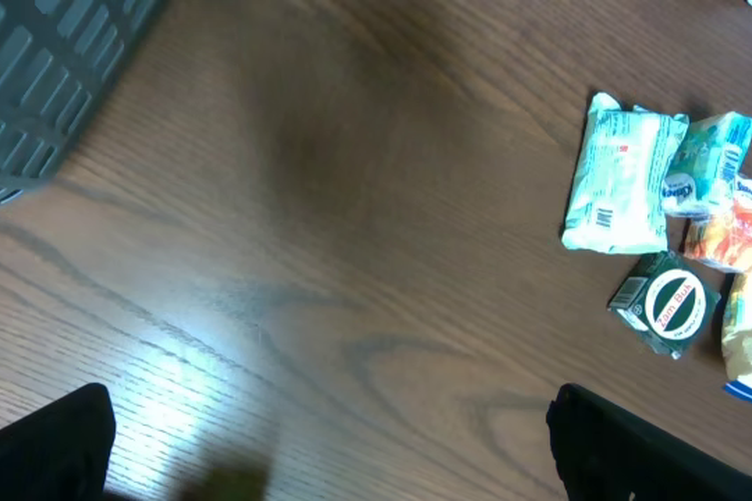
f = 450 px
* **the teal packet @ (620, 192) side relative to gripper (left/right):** right
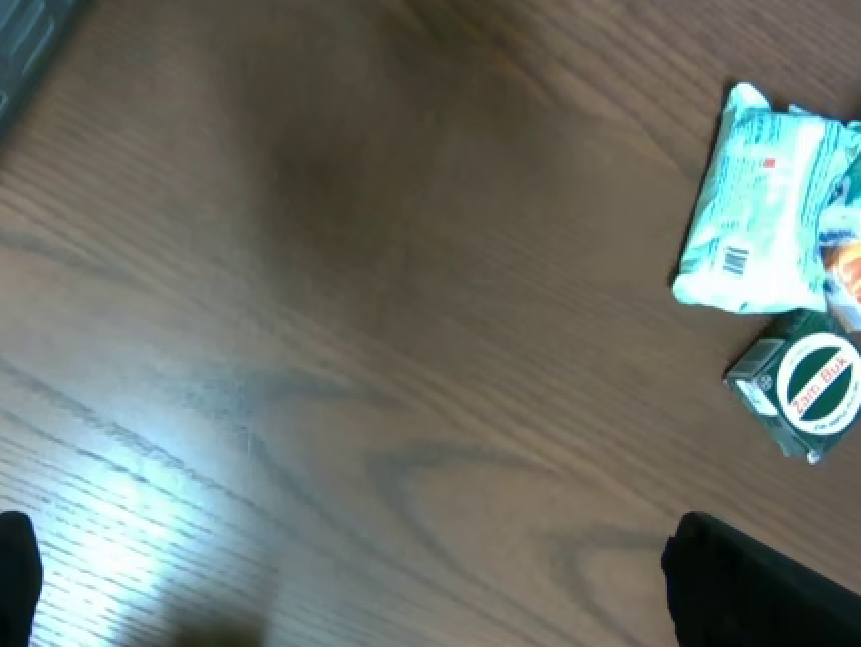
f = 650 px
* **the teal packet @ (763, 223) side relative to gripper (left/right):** right
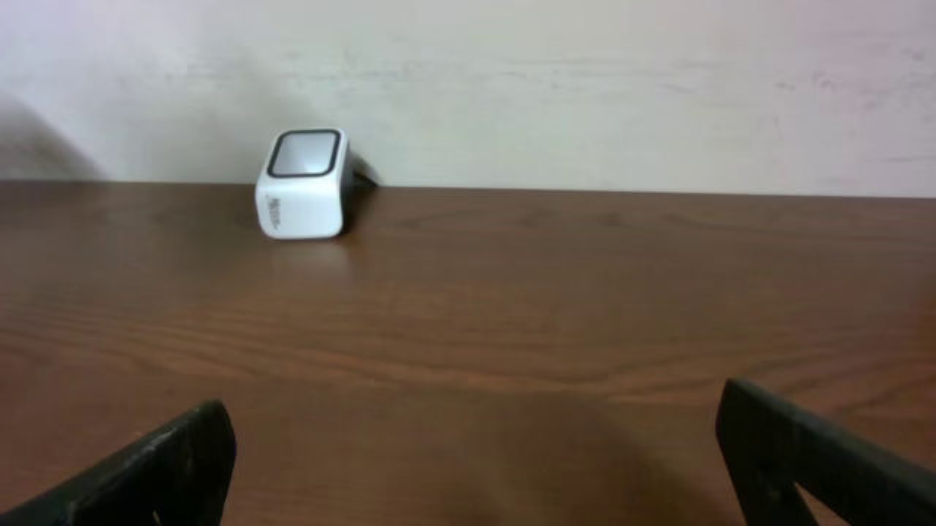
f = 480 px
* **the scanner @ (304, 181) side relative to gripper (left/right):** left
